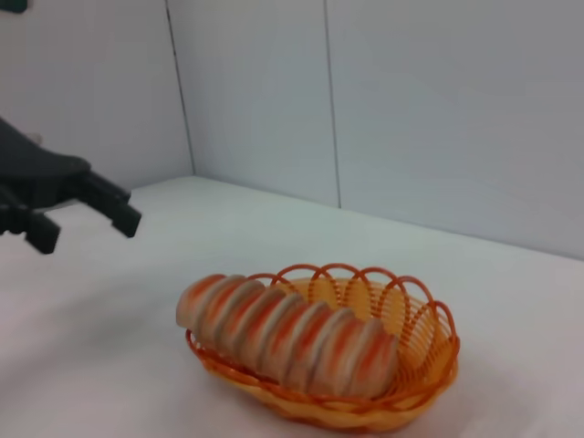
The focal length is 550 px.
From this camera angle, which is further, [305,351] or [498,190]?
[498,190]

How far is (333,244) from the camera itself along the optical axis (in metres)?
0.64

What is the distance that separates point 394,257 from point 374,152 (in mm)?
163

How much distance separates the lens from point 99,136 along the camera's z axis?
0.97 metres

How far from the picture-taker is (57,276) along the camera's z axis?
63.5 cm

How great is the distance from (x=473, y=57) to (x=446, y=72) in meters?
0.03

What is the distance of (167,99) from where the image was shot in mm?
1031

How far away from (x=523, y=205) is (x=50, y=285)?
50.6cm

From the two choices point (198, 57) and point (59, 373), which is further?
point (198, 57)

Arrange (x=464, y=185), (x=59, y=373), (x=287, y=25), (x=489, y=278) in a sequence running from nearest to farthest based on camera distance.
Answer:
(x=59, y=373), (x=489, y=278), (x=464, y=185), (x=287, y=25)

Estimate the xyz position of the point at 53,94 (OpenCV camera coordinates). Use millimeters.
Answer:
(-400, -206, 913)

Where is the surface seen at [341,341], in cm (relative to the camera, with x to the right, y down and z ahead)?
(2.6, 7.2, 32.9)

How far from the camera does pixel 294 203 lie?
2.675ft

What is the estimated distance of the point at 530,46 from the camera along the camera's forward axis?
50.1cm

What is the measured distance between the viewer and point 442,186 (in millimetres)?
625

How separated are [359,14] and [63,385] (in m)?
0.49

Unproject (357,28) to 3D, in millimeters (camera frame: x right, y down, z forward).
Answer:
(69, -223, 647)

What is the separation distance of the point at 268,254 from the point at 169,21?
0.57 metres

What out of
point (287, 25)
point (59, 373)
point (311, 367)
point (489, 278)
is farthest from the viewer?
point (287, 25)

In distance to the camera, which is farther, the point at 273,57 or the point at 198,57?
the point at 198,57

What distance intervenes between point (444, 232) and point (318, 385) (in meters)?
0.36

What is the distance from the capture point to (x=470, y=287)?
0.50 metres

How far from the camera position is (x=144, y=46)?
98.5 centimetres
